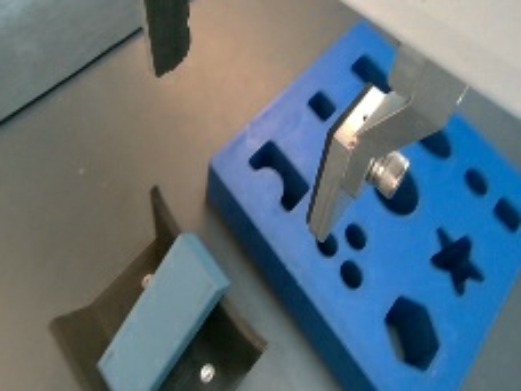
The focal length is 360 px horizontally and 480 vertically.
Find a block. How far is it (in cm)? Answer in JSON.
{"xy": [403, 298], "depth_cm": 28.6}
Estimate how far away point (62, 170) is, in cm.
35.0
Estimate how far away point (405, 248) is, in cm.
29.9
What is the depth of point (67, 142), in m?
0.362
